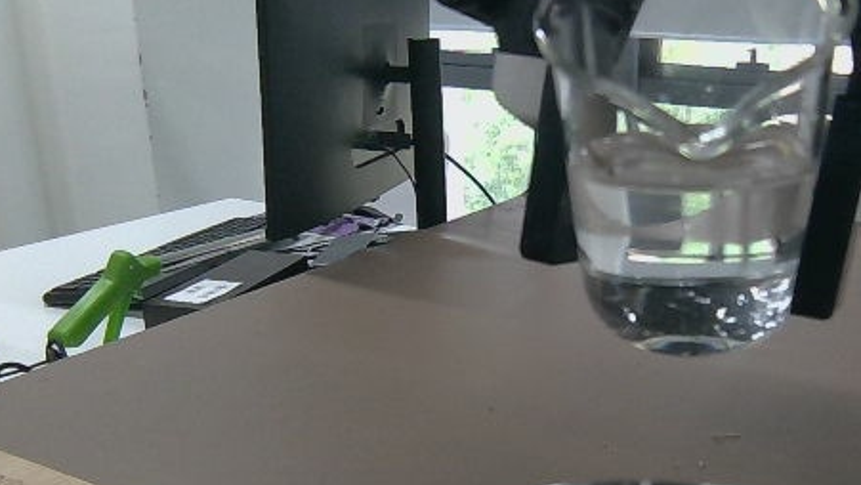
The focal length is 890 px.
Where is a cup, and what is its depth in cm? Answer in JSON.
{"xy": [686, 44], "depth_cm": 13.7}
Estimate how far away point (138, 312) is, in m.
1.001
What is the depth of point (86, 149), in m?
2.310
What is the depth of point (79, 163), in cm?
233.4
